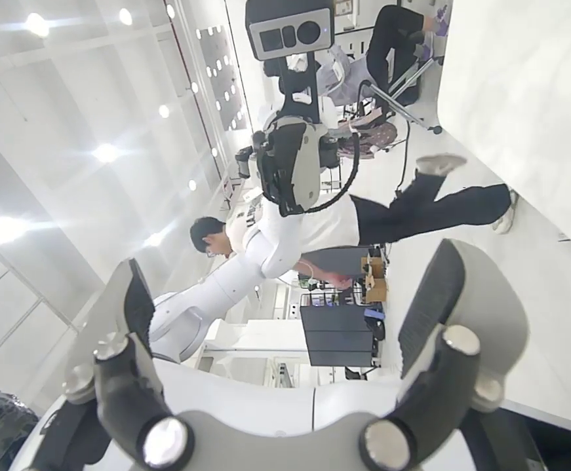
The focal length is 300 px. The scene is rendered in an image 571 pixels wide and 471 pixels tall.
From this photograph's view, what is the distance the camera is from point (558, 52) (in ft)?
0.928

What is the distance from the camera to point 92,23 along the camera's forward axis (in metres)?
4.092

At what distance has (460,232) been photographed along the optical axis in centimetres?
207.5

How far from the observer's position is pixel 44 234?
12.165 feet

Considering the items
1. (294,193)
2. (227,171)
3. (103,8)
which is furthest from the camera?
(227,171)

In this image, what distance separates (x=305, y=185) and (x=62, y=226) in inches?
182.30

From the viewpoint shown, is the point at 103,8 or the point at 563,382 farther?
the point at 103,8

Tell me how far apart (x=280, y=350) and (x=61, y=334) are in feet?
10.224

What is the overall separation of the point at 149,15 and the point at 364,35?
4006mm

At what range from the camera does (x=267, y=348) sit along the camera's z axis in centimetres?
484.1

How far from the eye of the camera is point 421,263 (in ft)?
9.658

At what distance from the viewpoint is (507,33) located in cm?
35.6

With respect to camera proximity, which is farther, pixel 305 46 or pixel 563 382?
pixel 563 382

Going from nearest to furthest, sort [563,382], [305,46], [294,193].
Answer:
[294,193], [305,46], [563,382]

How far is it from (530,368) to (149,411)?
187.5cm

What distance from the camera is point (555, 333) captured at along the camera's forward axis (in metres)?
1.235

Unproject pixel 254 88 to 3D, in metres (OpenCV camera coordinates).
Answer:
(-0.639, -3.018, 5.993)

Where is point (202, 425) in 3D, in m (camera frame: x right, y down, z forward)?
(-0.017, 0.040, 0.060)

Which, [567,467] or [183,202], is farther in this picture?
[183,202]

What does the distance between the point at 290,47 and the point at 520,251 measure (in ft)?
5.487

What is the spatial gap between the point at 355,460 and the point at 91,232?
4.924 meters

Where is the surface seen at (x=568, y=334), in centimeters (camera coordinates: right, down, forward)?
(110.8, 38.9, 116.4)

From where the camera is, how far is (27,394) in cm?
348.9
